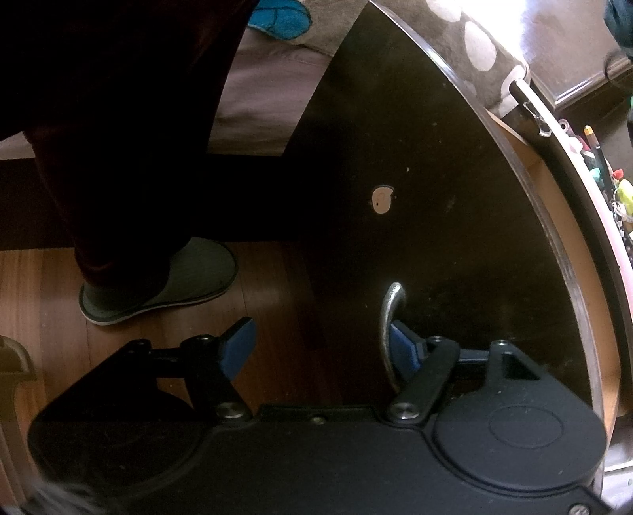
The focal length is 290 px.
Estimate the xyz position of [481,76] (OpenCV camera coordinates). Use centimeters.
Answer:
(22.3, -25.2, 30.2)

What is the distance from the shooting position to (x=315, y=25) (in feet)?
0.689

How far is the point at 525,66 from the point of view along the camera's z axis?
1.049 feet

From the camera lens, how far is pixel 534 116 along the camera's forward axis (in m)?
0.244

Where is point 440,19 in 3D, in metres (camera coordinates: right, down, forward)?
(0.136, -0.269, 0.227)

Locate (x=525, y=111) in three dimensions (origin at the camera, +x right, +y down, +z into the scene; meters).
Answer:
(0.245, -0.177, 0.253)

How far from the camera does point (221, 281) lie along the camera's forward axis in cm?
45.4

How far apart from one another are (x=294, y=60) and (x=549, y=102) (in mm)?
428

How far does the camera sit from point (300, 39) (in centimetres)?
21.7

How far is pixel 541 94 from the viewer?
339 millimetres

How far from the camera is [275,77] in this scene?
9.71 inches

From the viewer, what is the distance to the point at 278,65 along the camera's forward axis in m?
0.237

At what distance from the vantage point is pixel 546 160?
9.66 inches
